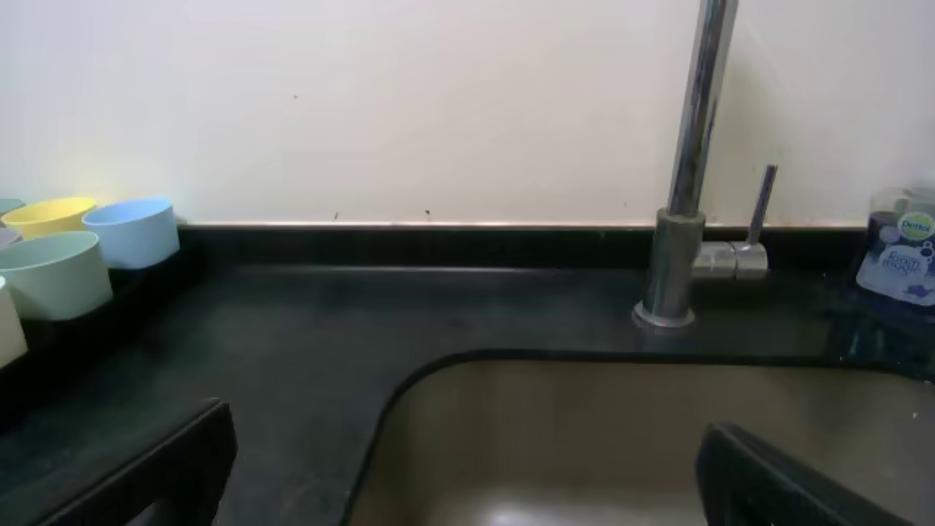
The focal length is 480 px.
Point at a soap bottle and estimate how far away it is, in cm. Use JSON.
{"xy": [903, 250], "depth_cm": 39.2}
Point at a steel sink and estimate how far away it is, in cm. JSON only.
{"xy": [614, 437], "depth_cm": 40.2}
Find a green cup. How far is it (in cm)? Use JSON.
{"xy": [54, 273], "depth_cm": 36.7}
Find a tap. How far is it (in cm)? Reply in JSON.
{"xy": [687, 174], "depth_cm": 35.7}
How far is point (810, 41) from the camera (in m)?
0.400
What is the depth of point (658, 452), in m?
0.404
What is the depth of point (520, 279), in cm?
47.9
